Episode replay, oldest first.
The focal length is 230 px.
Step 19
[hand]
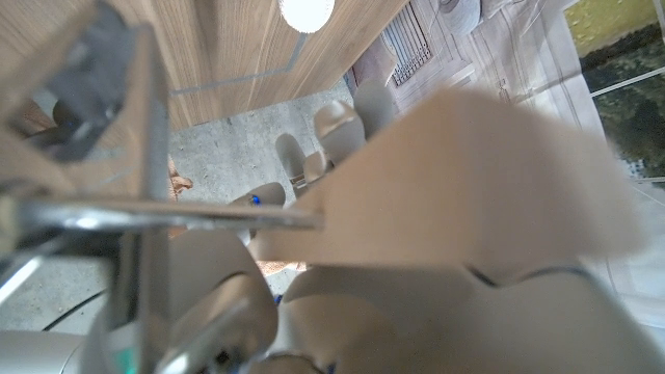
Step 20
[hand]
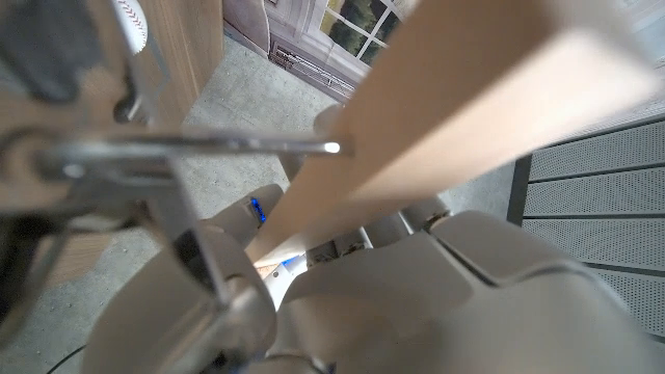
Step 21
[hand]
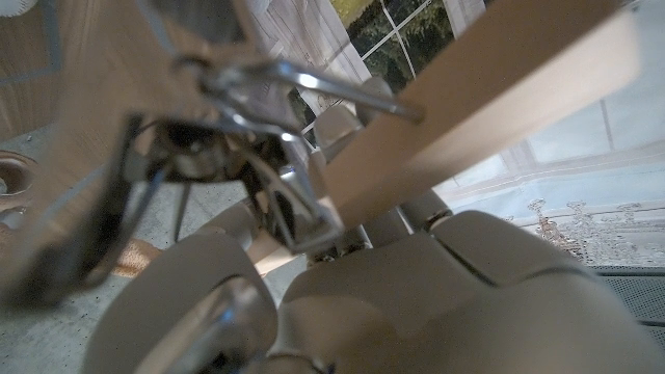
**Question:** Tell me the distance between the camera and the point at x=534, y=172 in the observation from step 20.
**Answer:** Looks like 130.5 centimeters.

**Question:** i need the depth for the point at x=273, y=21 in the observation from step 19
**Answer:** About 41.1 centimeters.

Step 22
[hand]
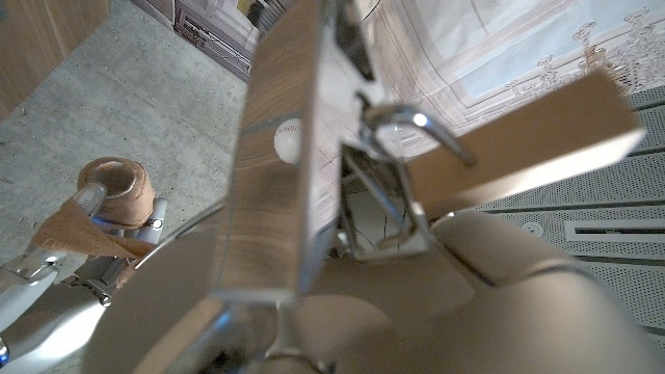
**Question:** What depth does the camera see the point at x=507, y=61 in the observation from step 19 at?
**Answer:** Estimated at 44.0 centimeters.

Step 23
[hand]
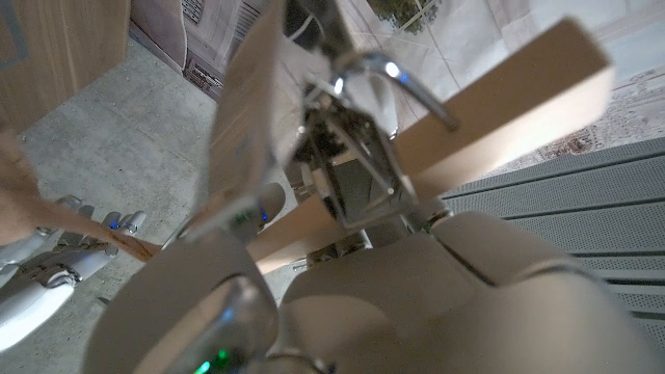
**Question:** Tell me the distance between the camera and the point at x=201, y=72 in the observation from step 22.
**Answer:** I'd say 78.8 centimeters.

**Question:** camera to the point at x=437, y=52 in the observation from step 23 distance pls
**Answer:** 40.7 centimeters, roughly.

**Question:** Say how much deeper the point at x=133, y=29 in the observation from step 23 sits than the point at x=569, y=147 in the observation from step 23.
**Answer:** Approximately 12.4 centimeters.

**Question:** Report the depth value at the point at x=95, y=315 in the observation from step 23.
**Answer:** The depth is 56.4 centimeters.

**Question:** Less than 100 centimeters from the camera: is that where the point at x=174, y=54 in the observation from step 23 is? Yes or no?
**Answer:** Yes.

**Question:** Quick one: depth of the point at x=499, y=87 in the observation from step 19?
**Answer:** The point at x=499, y=87 in the observation from step 19 sits about 46.9 centimeters away.

